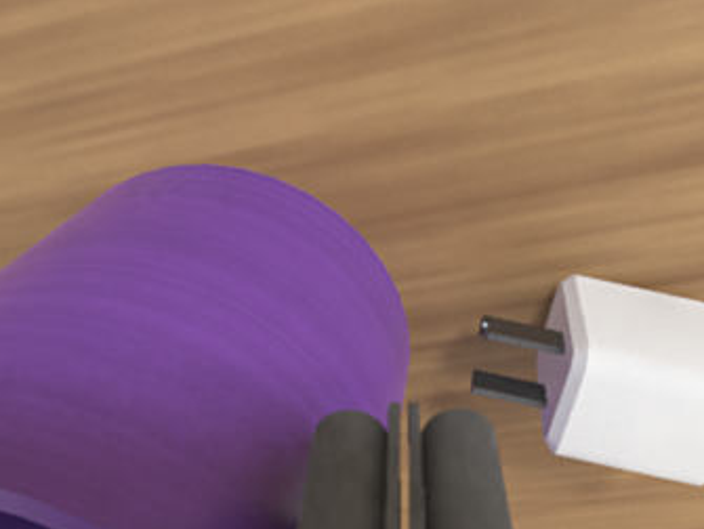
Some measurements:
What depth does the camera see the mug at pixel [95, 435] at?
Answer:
87 mm
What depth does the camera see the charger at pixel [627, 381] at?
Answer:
128 mm
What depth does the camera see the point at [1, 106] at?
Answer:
165 mm
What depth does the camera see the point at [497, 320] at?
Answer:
144 mm
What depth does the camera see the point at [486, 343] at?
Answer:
170 mm
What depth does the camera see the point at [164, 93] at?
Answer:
158 mm
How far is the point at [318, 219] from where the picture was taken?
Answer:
155 mm
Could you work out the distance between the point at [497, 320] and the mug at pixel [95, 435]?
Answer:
81 mm
